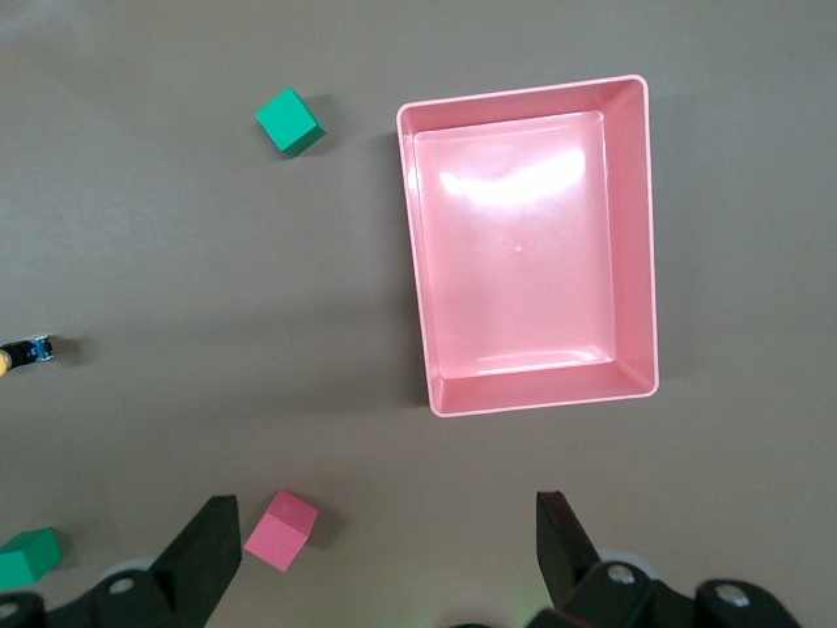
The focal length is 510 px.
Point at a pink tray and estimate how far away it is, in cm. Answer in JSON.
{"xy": [527, 182], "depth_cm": 58.5}
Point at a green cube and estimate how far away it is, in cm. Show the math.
Location: (285, 117)
Edges: (271, 138), (307, 110)
Apparent span = √((307 − 271)² + (138 − 110)²) = 46 px
Actual span ≈ 4.9 cm
Depth = focal length × actual span ÷ apparent span = 510 × 4.9 ÷ 46 = 54.3 cm
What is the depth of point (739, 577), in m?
0.668
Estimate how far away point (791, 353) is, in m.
0.610
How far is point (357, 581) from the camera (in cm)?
69.2
